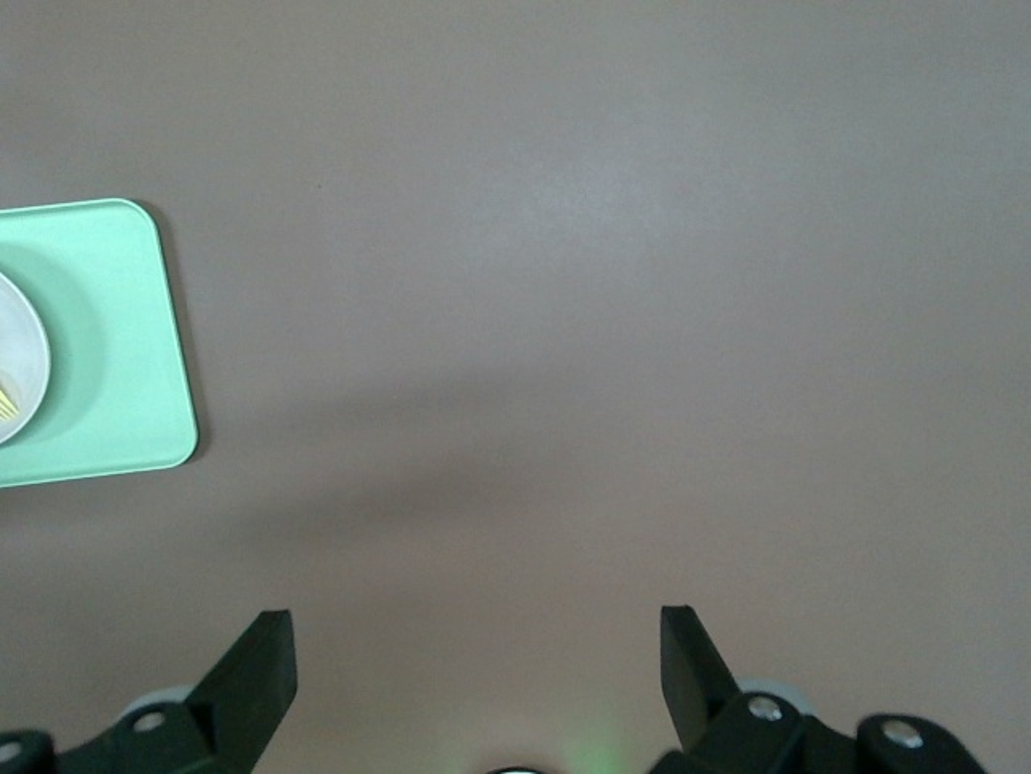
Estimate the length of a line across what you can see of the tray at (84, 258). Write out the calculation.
Physical size ≈ 26.9 cm
Edges: (71, 203), (100, 474)
Size in the image = sqrt((100 - 71)^2 + (474 - 203)^2) = 273 px
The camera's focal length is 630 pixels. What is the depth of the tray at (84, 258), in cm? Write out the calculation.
Depth = focal length * physical size / size in the image = 630 * 26.9 / 273 = 62.1 cm
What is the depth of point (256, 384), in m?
0.626
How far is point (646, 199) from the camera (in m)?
0.601
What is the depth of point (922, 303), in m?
0.625
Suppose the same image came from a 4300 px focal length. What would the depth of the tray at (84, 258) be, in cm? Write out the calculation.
Depth = focal length * physical size / size in the image = 4300 * 26.9 / 273 = 423.7 cm
